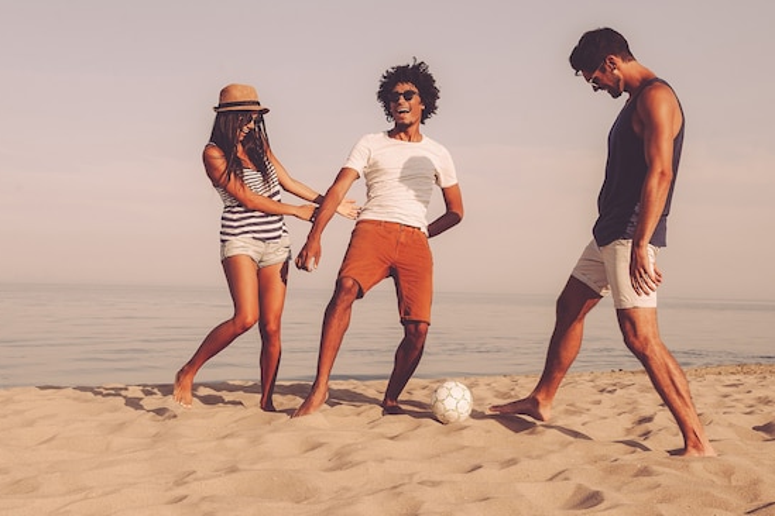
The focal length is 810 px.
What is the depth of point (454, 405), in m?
5.250
